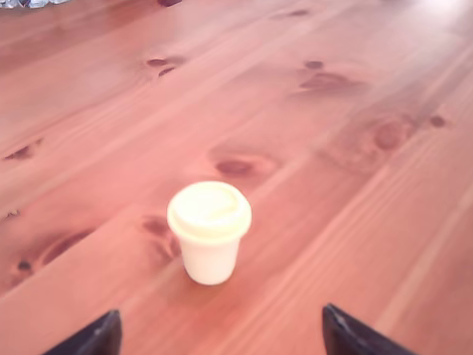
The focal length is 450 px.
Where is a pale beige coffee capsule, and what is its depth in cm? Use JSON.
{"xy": [208, 214], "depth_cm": 19.3}
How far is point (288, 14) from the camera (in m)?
0.450
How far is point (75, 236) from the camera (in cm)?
24.3
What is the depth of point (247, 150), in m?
0.295
